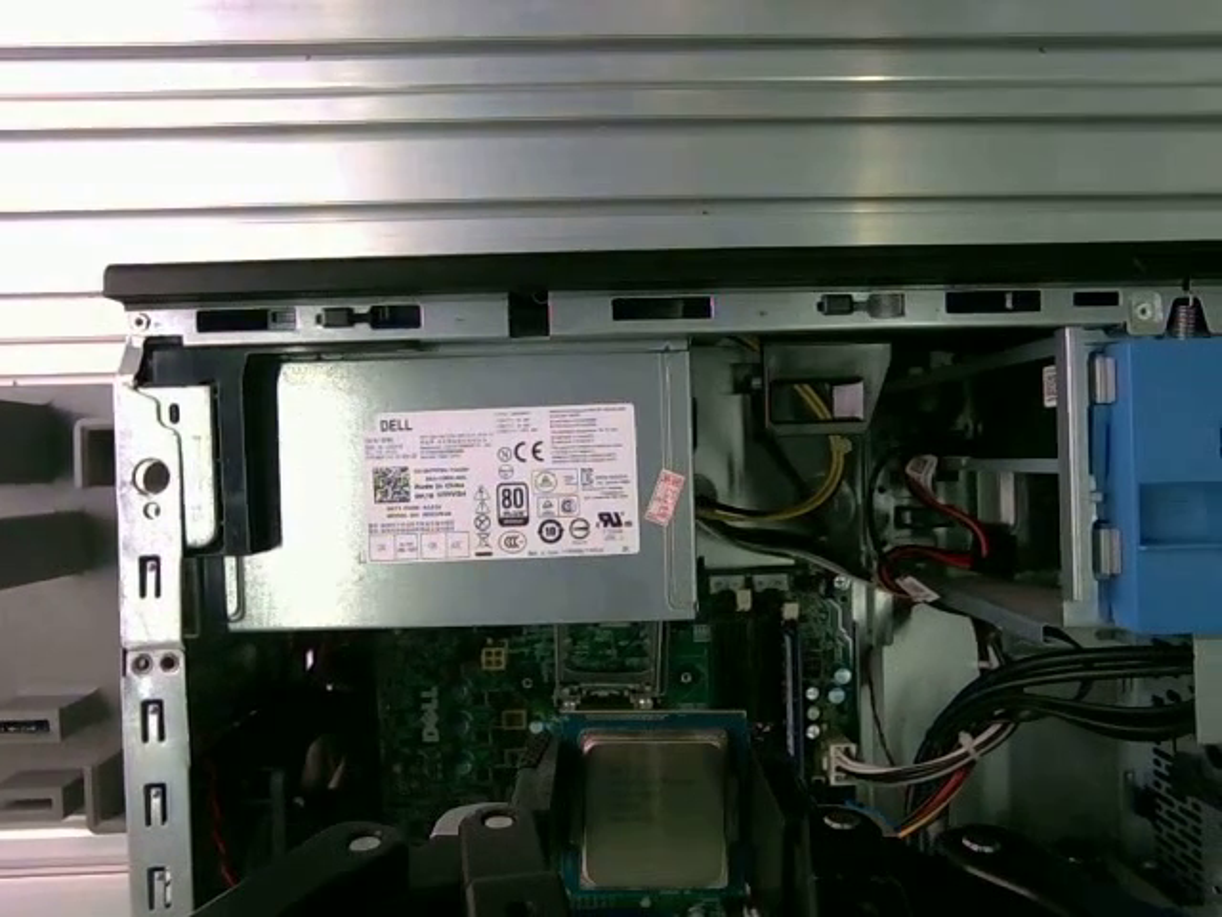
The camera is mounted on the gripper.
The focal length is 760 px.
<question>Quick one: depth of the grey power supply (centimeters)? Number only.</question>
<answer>21.3</answer>
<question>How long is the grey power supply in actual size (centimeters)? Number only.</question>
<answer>11.5</answer>
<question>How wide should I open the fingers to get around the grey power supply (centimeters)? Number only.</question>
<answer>7.8</answer>
